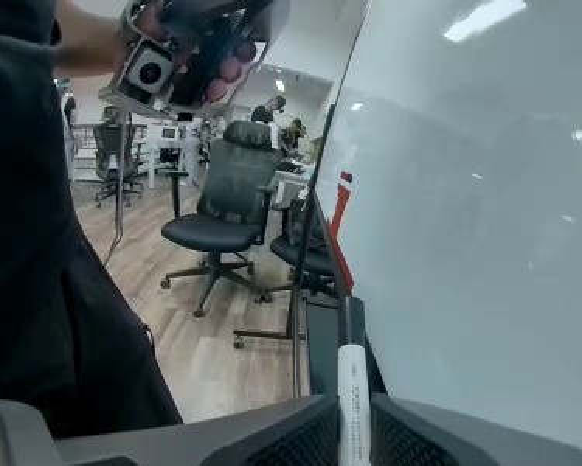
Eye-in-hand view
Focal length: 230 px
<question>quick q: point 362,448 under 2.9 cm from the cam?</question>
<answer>Nope</answer>
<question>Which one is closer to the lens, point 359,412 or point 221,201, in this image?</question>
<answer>Point 359,412</answer>
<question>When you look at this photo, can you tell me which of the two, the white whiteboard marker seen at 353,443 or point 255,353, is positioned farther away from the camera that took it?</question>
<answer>Point 255,353</answer>
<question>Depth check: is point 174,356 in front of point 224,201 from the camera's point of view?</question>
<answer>Yep</answer>
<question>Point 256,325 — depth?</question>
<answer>About 116.0 cm</answer>
